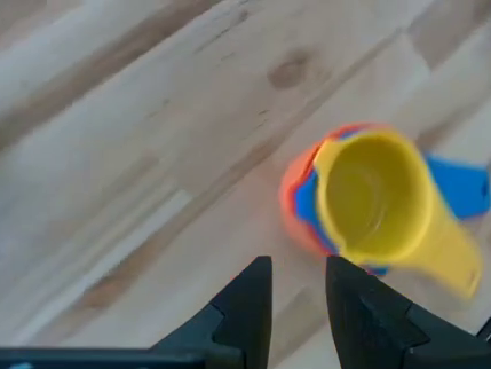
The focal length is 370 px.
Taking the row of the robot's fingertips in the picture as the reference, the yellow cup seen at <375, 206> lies above it.
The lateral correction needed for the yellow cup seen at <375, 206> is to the right.
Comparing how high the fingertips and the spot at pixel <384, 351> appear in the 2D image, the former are higher.
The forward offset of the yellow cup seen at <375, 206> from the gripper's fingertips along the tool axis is 13cm.
